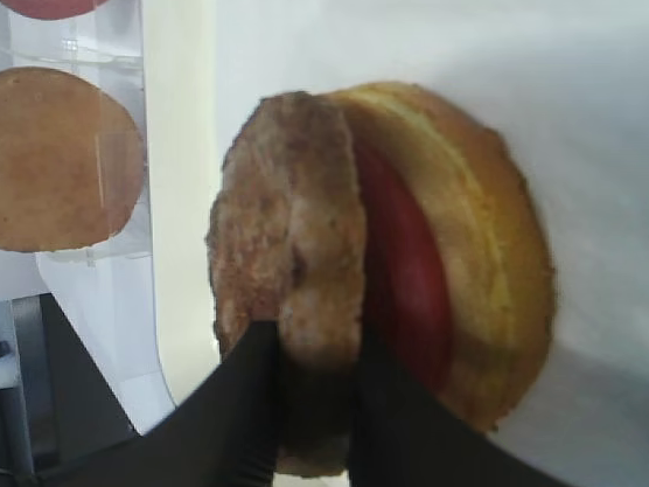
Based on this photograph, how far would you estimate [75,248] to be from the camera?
297mm

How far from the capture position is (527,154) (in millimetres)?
121

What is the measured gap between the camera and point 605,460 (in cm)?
11.9

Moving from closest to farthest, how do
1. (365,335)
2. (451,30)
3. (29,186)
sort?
(365,335)
(451,30)
(29,186)

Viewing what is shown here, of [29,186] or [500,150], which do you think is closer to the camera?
[500,150]

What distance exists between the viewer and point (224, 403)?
8.4cm

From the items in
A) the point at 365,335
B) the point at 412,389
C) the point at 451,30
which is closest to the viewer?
the point at 412,389

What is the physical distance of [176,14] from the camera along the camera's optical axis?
8.94 inches

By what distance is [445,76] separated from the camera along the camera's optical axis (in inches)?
5.37

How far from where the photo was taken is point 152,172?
242 millimetres

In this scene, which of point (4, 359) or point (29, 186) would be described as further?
point (4, 359)

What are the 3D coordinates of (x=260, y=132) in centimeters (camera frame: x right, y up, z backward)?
(-1.4, 2.4, -12.1)

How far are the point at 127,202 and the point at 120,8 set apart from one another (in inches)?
4.32

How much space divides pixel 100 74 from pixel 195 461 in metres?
0.268

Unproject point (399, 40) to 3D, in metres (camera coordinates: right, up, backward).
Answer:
(0.019, 0.052, -0.147)

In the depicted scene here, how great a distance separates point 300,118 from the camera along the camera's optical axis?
0.111 m

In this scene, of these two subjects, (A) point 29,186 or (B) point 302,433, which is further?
(A) point 29,186

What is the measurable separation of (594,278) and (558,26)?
0.164ft

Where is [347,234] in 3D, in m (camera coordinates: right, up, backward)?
(0.004, 0.002, -0.100)

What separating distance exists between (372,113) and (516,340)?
0.057 meters

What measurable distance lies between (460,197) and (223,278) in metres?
0.069

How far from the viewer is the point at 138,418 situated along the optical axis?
0.424m
